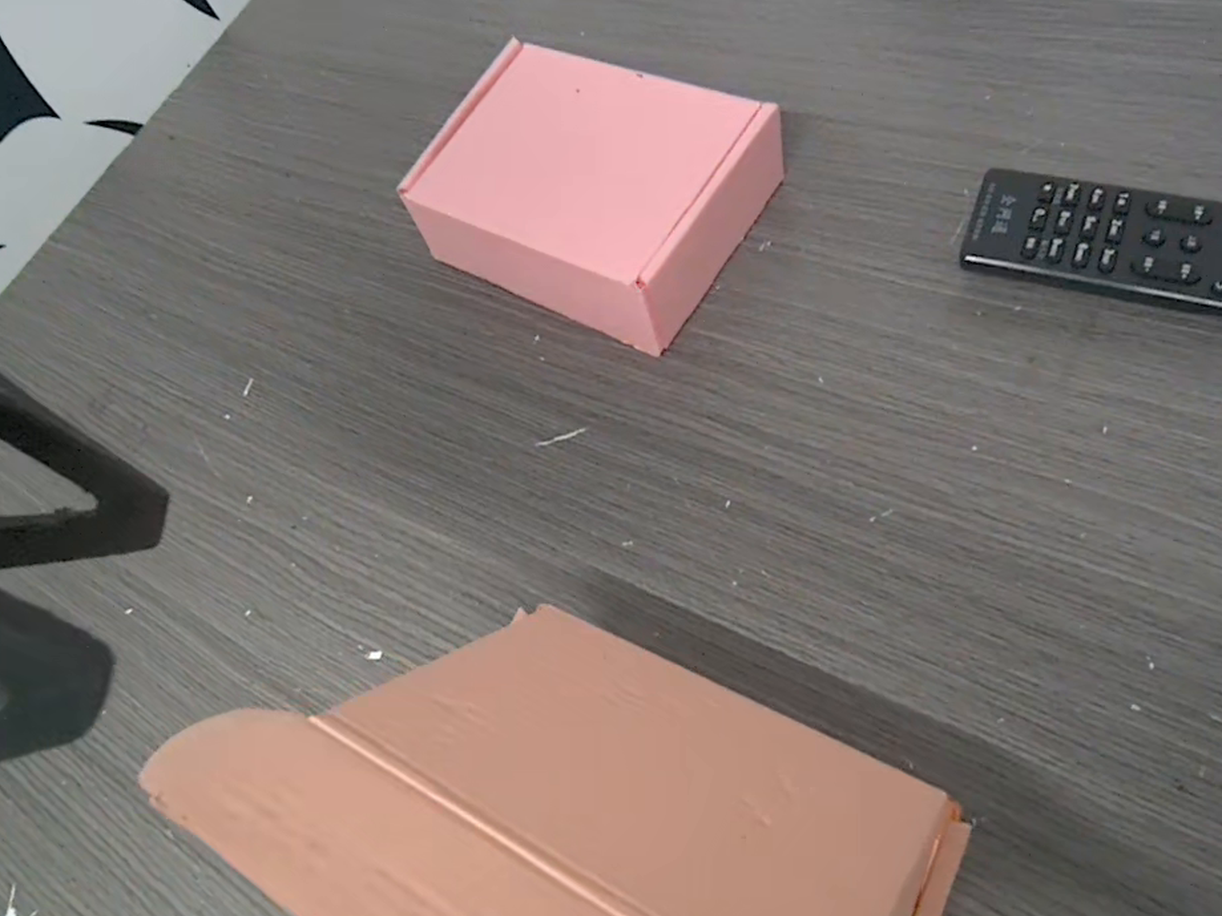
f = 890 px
can see the closed pink box: true
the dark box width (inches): no dark box in view
